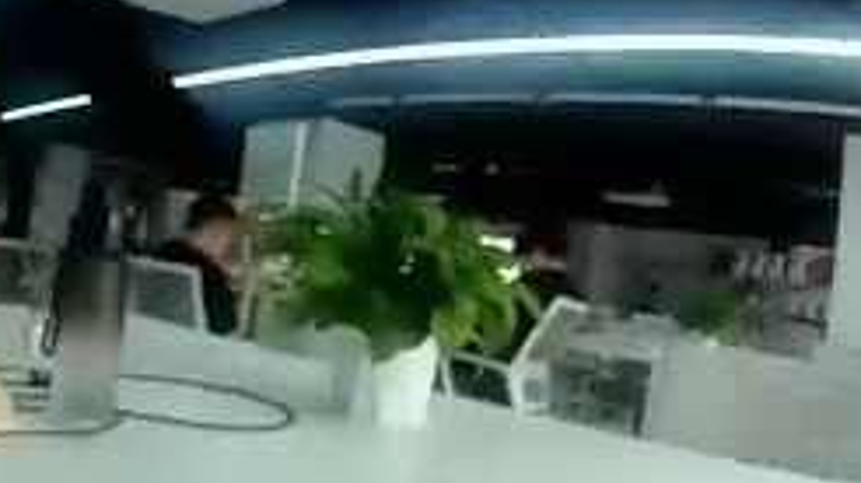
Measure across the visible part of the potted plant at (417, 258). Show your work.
Real span: about 21.3 cm
Edge pixels: (338, 326), (466, 217)
Span in the image = sqrt((466 - 338)^2 + (326 - 217)^2) = 168 px
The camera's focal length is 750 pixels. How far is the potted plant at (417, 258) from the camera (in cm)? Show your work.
Distance from the camera = focal length * real span / span in the image = 750 * 21.3 / 168 = 95.1 cm
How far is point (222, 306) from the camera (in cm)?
303.0
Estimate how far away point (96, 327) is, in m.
0.734
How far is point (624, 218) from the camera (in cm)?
517.3
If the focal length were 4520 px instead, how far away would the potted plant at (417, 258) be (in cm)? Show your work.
Distance from the camera = focal length * real span / span in the image = 4520 * 21.3 / 168 = 573.1 cm
